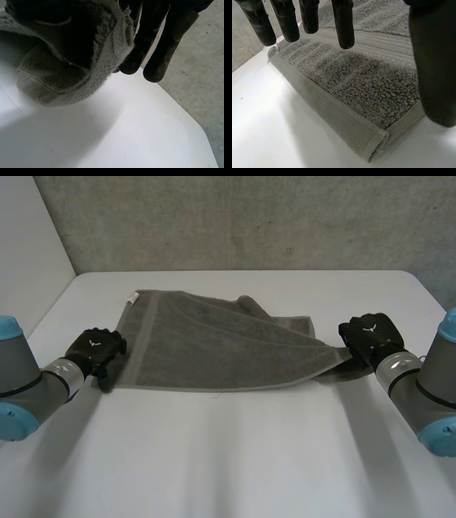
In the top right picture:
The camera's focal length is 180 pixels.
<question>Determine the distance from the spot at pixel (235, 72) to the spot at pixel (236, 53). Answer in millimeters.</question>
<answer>That's roughly 58 millimeters.</answer>
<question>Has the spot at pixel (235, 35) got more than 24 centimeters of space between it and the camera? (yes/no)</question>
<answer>yes</answer>
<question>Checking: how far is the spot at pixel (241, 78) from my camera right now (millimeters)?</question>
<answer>It's about 423 millimeters away.</answer>
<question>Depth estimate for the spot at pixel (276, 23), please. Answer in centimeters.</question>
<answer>Depth: 54.9 centimeters.</answer>
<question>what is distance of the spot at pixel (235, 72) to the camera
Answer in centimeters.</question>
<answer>It's 50.9 centimeters away.</answer>
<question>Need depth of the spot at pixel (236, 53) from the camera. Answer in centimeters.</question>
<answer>Somewhere near 52.2 centimeters.</answer>
